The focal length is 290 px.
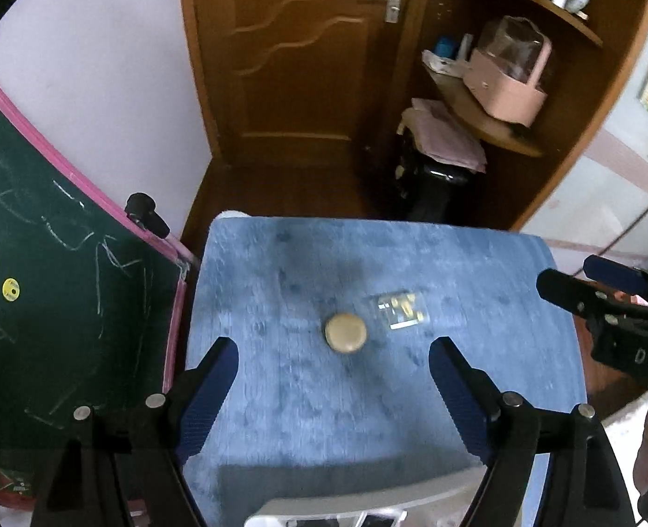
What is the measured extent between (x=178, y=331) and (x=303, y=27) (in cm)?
106.6

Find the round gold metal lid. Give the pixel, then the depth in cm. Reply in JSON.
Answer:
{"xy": [345, 333], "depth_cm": 35.1}

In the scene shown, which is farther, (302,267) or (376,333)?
(302,267)

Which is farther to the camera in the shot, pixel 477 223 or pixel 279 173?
pixel 279 173

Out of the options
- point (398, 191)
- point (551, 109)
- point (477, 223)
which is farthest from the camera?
point (398, 191)

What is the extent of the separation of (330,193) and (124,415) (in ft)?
4.401

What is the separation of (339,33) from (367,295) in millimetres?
992

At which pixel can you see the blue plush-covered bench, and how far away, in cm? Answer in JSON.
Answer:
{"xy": [283, 410], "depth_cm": 31.2}

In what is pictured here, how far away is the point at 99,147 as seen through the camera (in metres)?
0.519

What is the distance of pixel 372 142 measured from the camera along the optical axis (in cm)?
128.7

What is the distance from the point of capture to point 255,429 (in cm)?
29.7

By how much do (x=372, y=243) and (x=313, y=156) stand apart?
1.060m

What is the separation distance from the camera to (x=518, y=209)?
74.4cm

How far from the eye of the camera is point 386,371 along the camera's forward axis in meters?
0.342

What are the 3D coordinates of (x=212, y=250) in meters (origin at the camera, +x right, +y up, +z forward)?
(-0.169, 0.019, 0.411)

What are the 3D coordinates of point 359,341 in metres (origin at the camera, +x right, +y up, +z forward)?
(0.044, -0.097, 0.348)

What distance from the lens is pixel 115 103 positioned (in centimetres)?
52.8

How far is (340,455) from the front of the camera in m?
0.287

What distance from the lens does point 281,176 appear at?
1379mm
